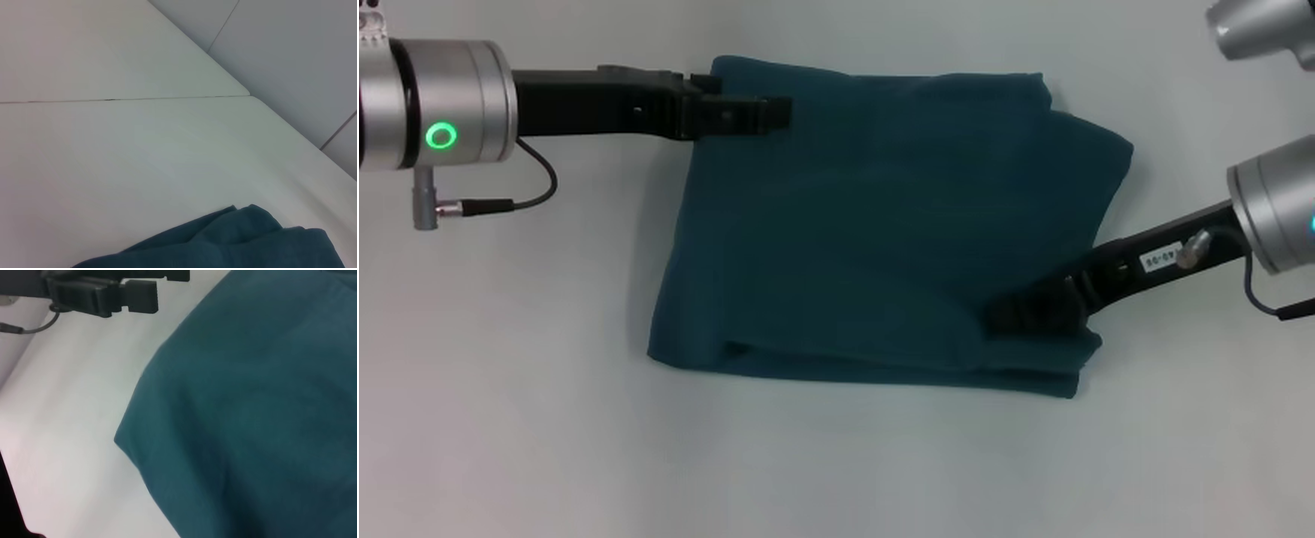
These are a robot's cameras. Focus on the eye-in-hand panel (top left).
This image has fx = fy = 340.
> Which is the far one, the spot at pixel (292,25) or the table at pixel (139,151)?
spot at pixel (292,25)
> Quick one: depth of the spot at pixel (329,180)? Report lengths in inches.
26
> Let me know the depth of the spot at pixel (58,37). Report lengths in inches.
21
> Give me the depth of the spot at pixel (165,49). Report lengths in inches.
30
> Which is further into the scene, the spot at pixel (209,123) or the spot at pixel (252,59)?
spot at pixel (252,59)
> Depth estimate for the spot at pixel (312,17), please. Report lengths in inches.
30
